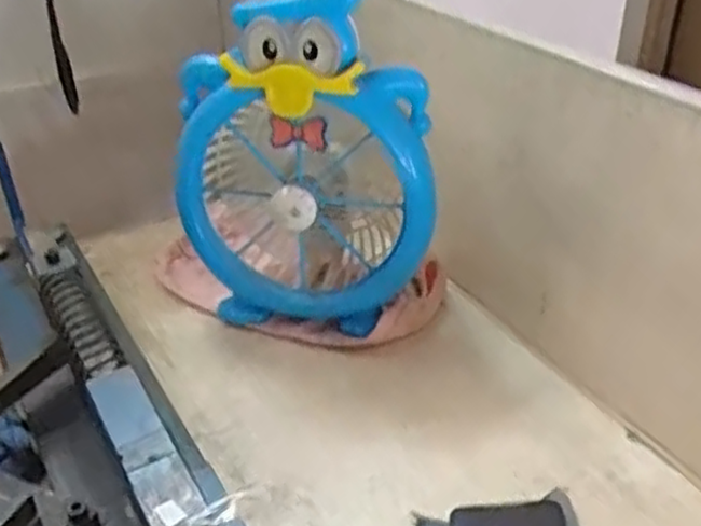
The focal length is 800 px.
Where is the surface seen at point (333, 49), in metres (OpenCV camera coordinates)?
(-0.013, -0.164, 0.613)

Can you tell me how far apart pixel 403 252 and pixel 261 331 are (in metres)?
0.158

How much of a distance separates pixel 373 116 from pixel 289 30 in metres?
0.099

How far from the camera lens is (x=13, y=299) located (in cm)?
79.0

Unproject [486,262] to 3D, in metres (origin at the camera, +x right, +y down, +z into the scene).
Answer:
(0.129, -0.001, 0.760)

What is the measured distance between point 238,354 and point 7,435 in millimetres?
203

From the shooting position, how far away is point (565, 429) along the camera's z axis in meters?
0.642

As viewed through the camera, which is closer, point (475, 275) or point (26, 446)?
point (26, 446)

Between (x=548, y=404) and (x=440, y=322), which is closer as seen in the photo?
(x=548, y=404)

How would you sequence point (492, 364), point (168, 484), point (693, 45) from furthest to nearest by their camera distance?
point (693, 45), point (492, 364), point (168, 484)

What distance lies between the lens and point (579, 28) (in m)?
1.205

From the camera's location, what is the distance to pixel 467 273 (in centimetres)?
77.0

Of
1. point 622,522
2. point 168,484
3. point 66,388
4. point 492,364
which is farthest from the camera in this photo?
point 492,364

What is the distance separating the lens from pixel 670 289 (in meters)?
0.572

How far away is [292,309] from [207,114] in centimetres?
20.5

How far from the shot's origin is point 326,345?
0.739m

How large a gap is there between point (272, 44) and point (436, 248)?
10.62 inches

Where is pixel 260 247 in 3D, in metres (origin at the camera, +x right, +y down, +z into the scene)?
(-0.090, -0.016, 0.796)

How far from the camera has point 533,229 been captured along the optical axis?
0.713 m

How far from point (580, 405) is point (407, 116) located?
277 mm

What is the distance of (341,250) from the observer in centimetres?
80.2

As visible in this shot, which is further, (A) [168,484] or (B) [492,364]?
(B) [492,364]

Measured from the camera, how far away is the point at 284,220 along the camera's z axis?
26.35 inches
